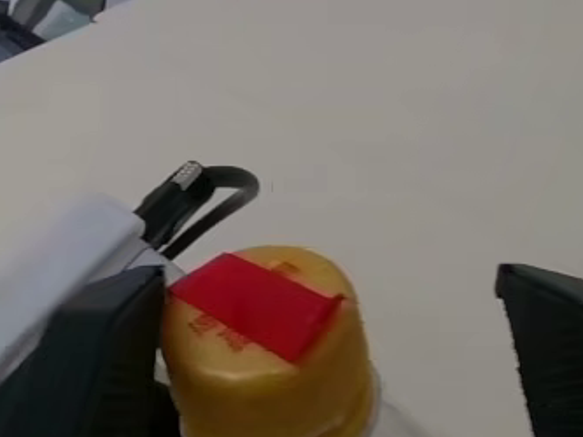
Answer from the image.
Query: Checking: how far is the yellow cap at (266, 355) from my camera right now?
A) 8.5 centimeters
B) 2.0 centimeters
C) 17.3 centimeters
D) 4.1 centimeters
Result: A
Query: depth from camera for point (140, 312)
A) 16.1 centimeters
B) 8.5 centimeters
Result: B
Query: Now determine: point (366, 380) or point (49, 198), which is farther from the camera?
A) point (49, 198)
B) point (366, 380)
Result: A
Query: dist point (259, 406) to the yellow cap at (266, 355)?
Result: 0.6 centimeters
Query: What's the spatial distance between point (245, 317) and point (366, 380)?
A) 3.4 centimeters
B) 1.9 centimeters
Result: B
